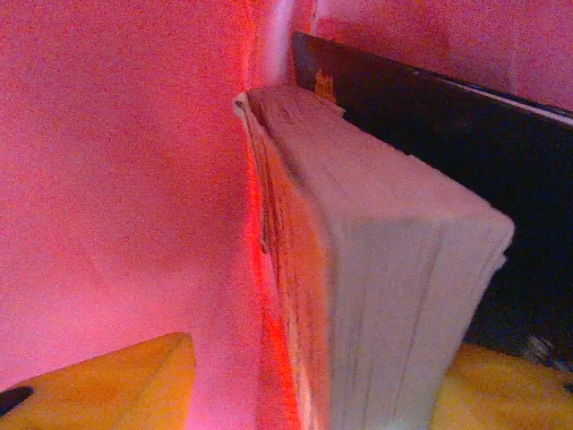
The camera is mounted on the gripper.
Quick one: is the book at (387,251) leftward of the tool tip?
no
